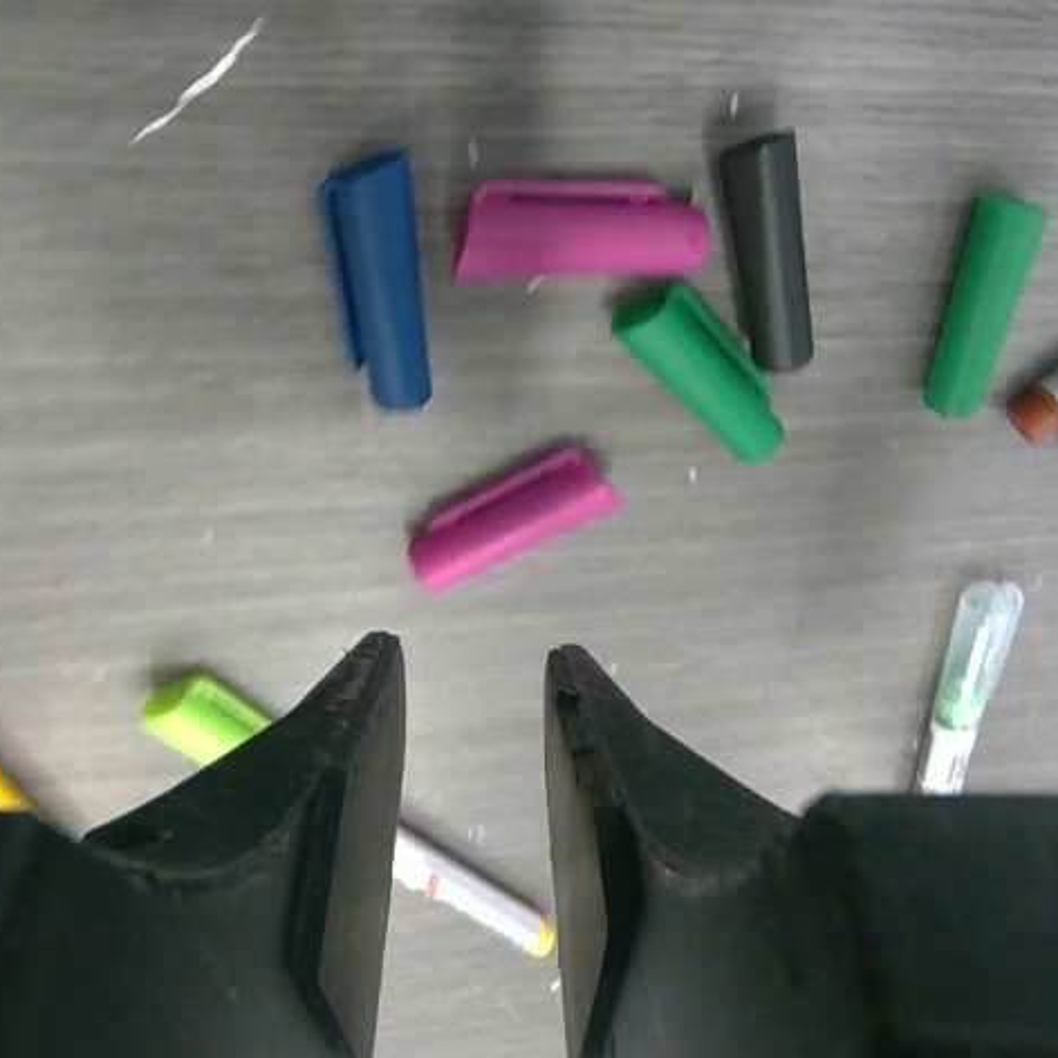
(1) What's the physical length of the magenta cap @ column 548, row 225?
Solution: Approximately 39 millimeters
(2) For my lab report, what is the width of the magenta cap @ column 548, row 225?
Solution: Approximately 15 millimeters
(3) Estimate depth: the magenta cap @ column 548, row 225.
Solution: Approximately 151 millimeters
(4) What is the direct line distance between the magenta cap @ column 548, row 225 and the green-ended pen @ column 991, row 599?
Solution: Approximately 147 millimeters
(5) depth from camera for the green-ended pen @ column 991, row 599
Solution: Approximately 227 millimeters
